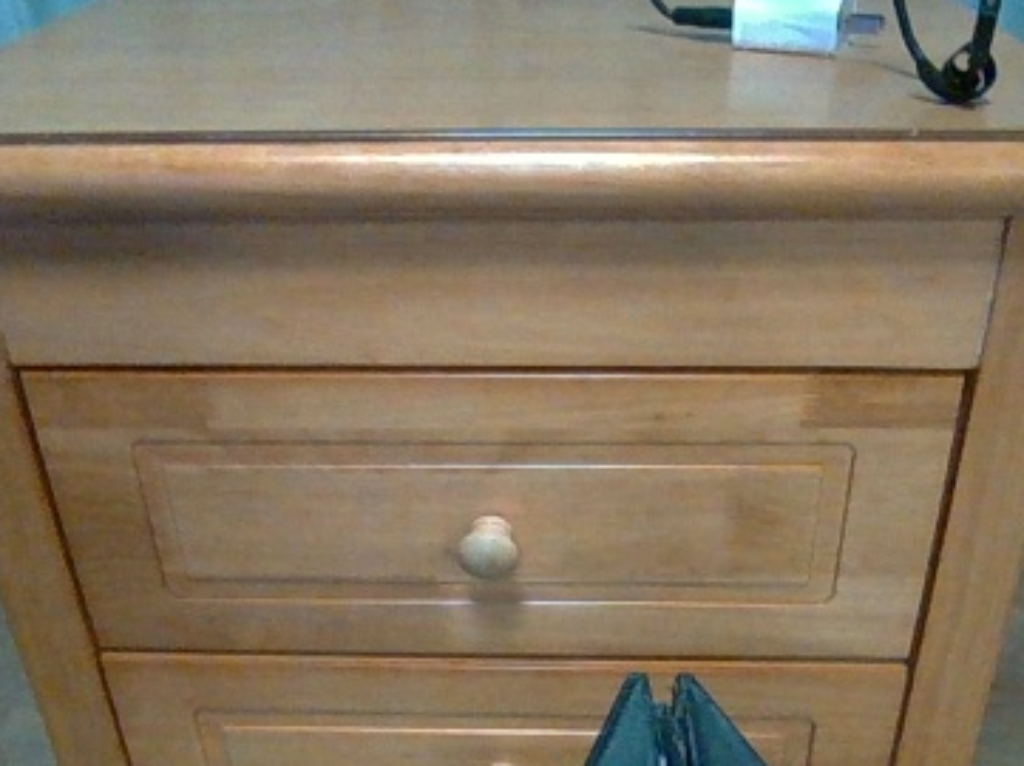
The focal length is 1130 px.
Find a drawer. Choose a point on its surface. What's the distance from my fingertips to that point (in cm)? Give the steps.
Where the fingertips would meet: at (629, 701), depth ≈ 10.0 cm
Drawer: at (245, 512), depth ≈ 47.0 cm
Ahead = object depth - fingertip depth = 47.0 - 10.0 = 37.0 cm
Right of the fingertips ≈ -13.1 cm
Down from the fingertips ≈ 0.4 cm
Straight-line distance = √(ahead² + right² + down²) = √(37.0² + (-13.1)² + 0.4²) = 39.3 cm
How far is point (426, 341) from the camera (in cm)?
42.4
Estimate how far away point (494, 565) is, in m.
0.460
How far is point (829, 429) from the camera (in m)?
0.438
